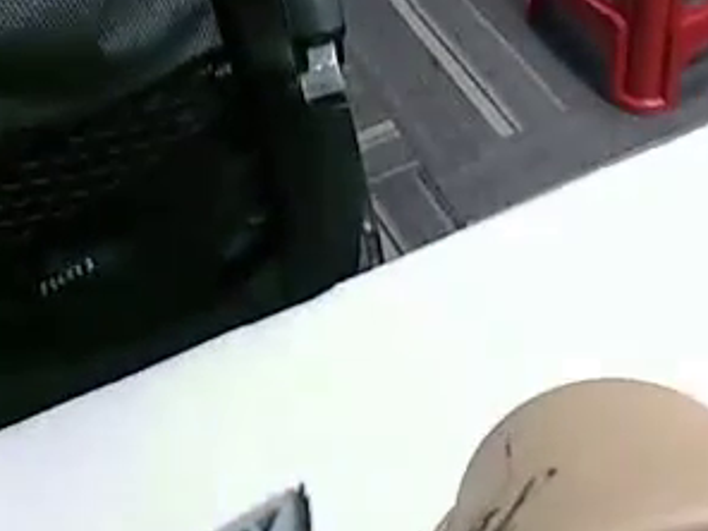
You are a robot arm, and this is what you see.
distance camera to the spot at pixel (314, 108) (centimeters)	72
distance the spot at pixel (666, 355) to the spot at pixel (254, 340) (centimeters)	16
spatial distance the spot at pixel (130, 185) to the spot at pixel (123, 405) (centimeters)	33
farther from lens, the spot at pixel (465, 106) or the spot at pixel (254, 340)	spot at pixel (465, 106)
distant one of the spot at pixel (123, 405), the spot at pixel (130, 185)	spot at pixel (130, 185)
the spot at pixel (666, 355) z distance from camera (centimeters)	40
the spot at pixel (383, 496) depth (centimeters)	39
point-to-point distance the spot at pixel (465, 106)–the spot at pixel (314, 108) (centimeters)	72
